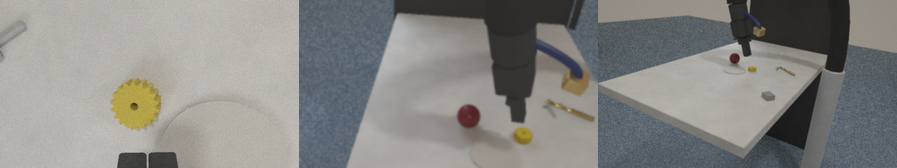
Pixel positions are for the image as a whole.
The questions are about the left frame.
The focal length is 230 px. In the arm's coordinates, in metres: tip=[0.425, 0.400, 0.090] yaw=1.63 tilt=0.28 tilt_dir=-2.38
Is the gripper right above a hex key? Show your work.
Hex key: at (11, 31)
Spot straight below the gripper: (162, 121)
Error right in the picture ~ -0.110 m
Error up in the picture ~ 0.065 m
Picture right, in the arm's axes = (cos(yaw), sin(yaw)) = (cos(1.63), sin(1.63)) = (-0.059, 0.998)
Picture up, in the arm's axes = (-sin(yaw), cos(yaw)) = (-0.998, -0.059)
Move = error right * picture right + error up * picture up = -0.110 * (-0.059, 0.998) + 0.065 * (-0.998, -0.059) = (-0.058, -0.114) m
Goal = tip + move = (0.425, 0.400) + (-0.058, -0.114) = (0.367, 0.286) m
Distance to move = sqrt((-0.058)**2 + (-0.114)**2) = 0.128 m
Lined up (within 0.02 m)? 0.128 >= 0.02, so no
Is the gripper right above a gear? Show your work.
Gear: at (138, 97)
Spot straight below the gripper: (162, 121)
Error right in the picture ~ -0.014 m
Error up in the picture ~ 0.022 m
Picture right, in the arm's axes = (cos(yaw), sin(yaw)) = (cos(1.63), sin(1.63)) = (-0.059, 0.998)
Picture up, in the arm's axes = (-sin(yaw), cos(yaw)) = (-0.998, -0.059)
Move = error right * picture right + error up * picture up = -0.014 * (-0.059, 0.998) + 0.022 * (-0.998, -0.059) = (-0.021, -0.015) m
Goal = tip + move = (0.425, 0.400) + (-0.021, -0.015) = (0.404, 0.385) m
Distance to move = sqrt((-0.021)**2 + (-0.015)**2) = 0.026 m
Lined up (within 0.02 m)? 0.026 >= 0.02, so no
